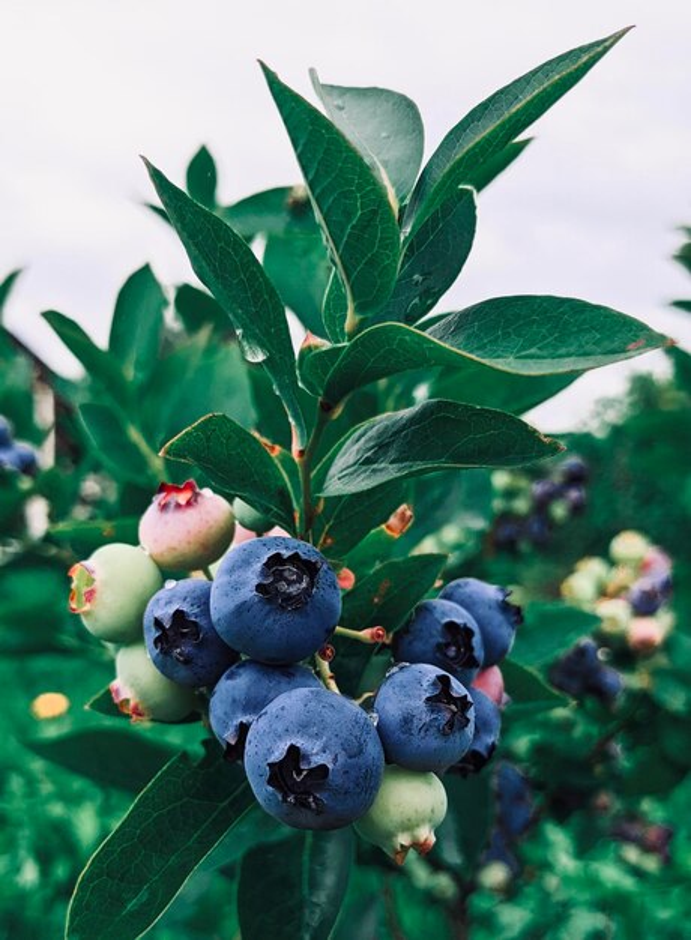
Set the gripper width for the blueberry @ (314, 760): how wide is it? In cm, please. 1.6
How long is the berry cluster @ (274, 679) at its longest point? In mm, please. 53
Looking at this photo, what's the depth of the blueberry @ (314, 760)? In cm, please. 15.0
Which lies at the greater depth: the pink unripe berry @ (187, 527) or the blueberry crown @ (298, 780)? pink unripe berry
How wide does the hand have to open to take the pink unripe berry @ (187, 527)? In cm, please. 1.1
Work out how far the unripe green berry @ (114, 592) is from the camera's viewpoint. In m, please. 0.177
